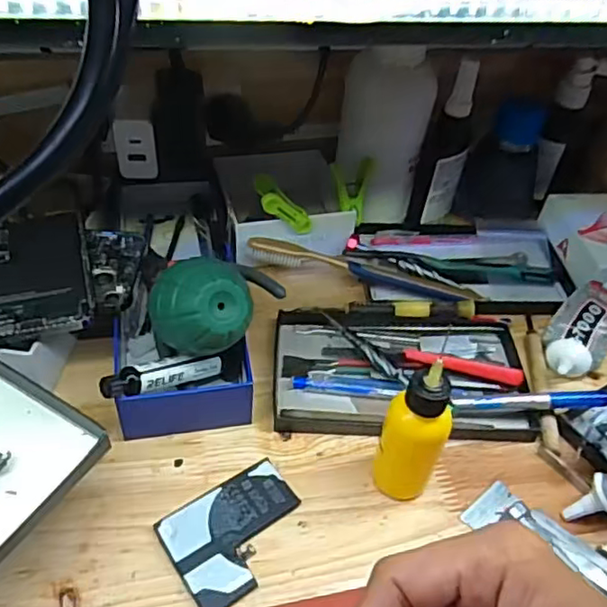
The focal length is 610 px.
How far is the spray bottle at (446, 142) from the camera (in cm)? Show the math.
Endpoints: (472, 58), (418, 226)
Physical span ≈ 14.8 cm
Span in pixels = √((472 - 418)² + (226 - 58)²) = 176 px
Distance from the camera = focal length · physical span / span in pixels = 610 · 14.8 / 176 = 51.3 cm
